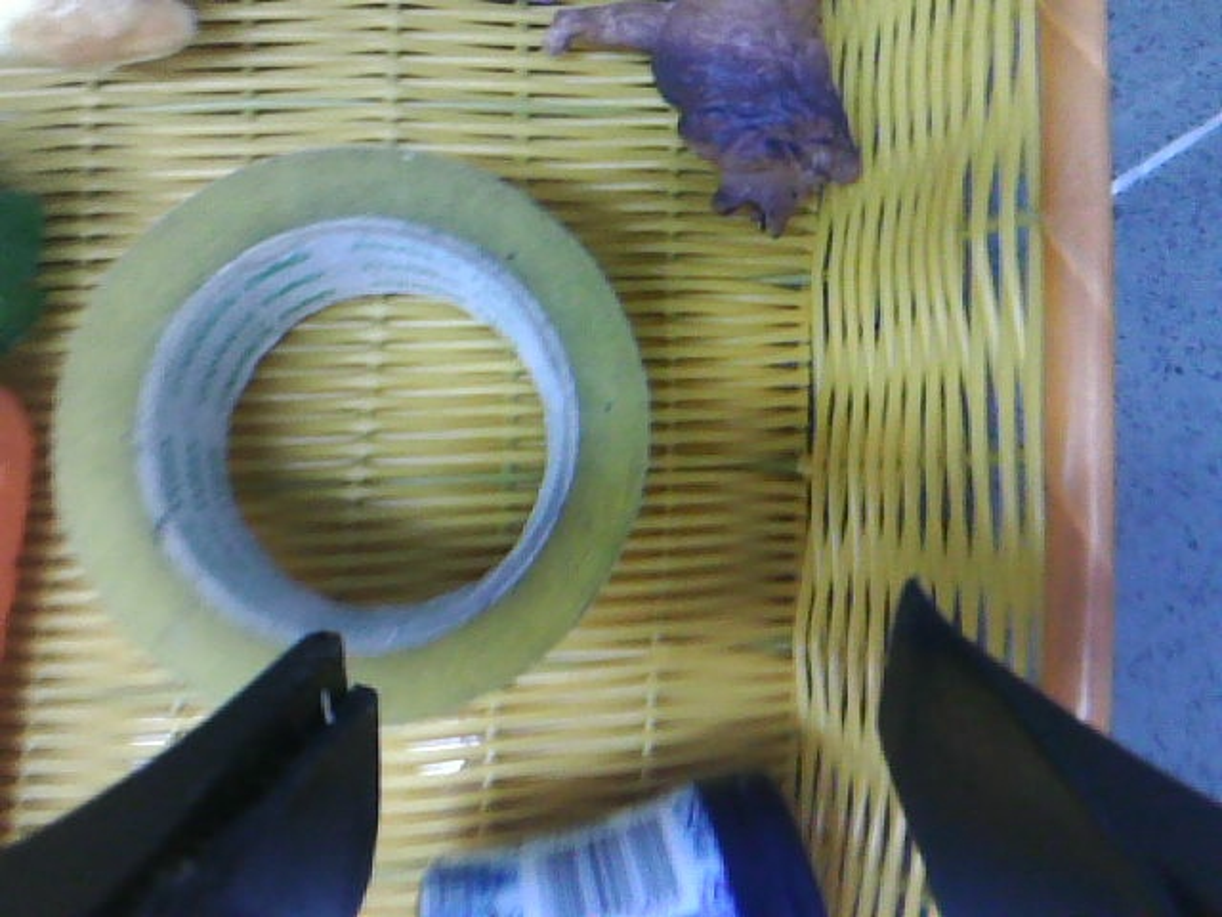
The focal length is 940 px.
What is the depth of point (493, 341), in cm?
23.5
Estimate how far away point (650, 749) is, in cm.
22.9
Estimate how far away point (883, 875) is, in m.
0.207
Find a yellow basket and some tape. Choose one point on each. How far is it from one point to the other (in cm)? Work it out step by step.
Yellow basket: pixel (881, 383), depth ≈ 21.9 cm
Tape: pixel (298, 234), depth ≈ 18.3 cm
Offset in the image plane ≈ 12.6 cm
Depth offset = 21.9 - 18.3 = 3.6 cm
Total distance = √(offset in the image plane² + depth offset²) = √(12.6² + 3.6²) = 13.1 cm
